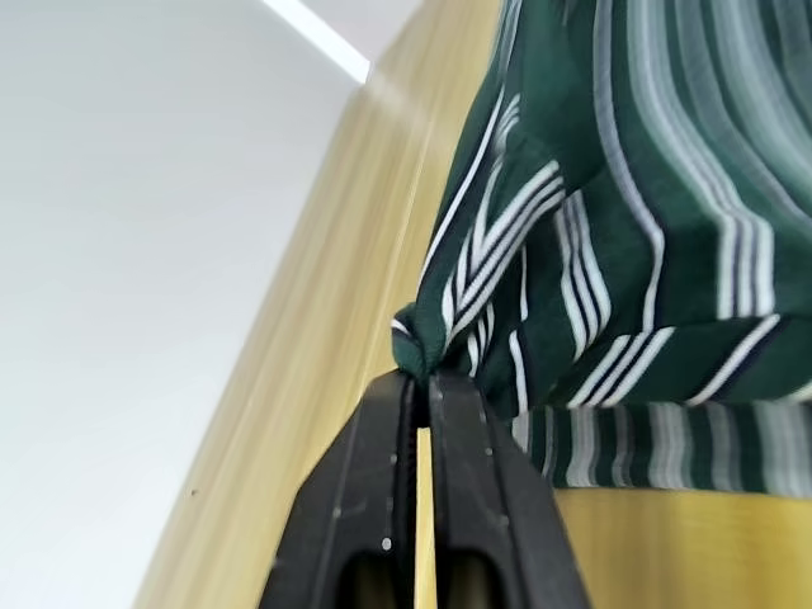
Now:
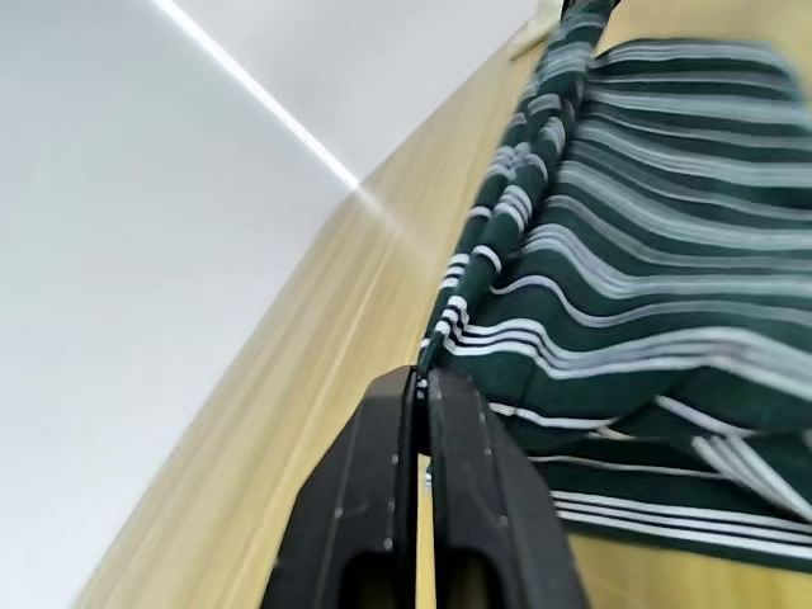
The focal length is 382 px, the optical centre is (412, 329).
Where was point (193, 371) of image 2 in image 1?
[268, 263]
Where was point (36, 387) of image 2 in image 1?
[142, 281]
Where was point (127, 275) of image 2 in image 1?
[191, 173]
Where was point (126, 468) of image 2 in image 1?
[232, 349]
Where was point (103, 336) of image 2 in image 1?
[186, 233]
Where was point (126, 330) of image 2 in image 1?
[203, 227]
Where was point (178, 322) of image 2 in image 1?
[245, 218]
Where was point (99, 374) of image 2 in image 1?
[191, 268]
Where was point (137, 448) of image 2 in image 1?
[237, 332]
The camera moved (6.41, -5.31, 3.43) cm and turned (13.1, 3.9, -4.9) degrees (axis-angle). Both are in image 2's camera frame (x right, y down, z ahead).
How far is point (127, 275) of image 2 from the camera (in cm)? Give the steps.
In image 1: (191, 173)
Lens distortion: small
Corrected for the turn = (191, 173) rotated by (-13.1, -3.9, 4.9) degrees = (182, 245)
Disparity in x = 182 - 127 = 55 px
Pixels from centre = 182 - 412 = -230 px
Depth = (focal length · move right - pixels from centre · move ahead) / disparity = (382 · 6.41 - (-230) · 3.43) / 55 = (2448.62 - (-788.9)) / 55 = 3237.52 / 55 = 58.9 cm
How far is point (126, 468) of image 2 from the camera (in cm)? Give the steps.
In image 1: (232, 349)
Lens distortion: small
Corrected for the turn = (232, 349) rotated by (-13.1, -3.9, 4.9) degrees = (187, 423)
Disparity in x = 187 - 126 = 61 px
Pixels from centre = 187 - 412 = -225 px
Depth = (focal length · move right - pixels from centre · move ahead) / disparity = (382 · 6.41 - (-225) · 3.43) / 61 = (2448.62 - (-771.75)) / 61 = 3220.37 / 61 = 52.8 cm
